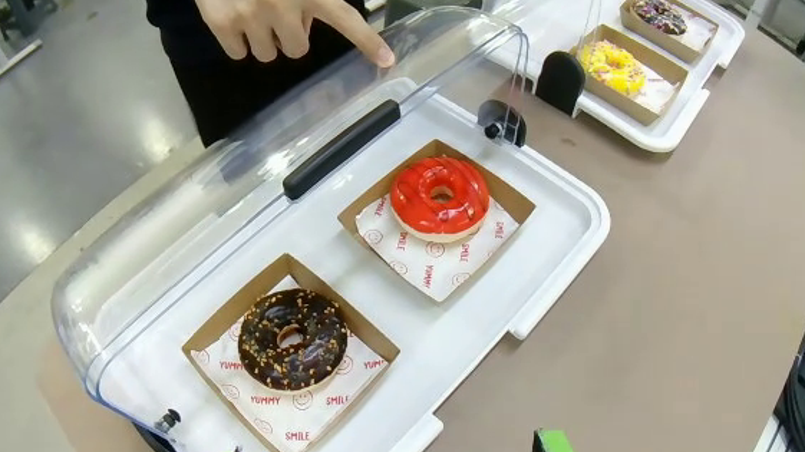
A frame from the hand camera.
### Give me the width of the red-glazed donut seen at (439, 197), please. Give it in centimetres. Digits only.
9.2

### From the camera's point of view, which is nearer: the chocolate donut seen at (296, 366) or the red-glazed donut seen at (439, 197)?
chocolate donut

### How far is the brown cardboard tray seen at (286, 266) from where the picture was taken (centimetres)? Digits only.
46.6

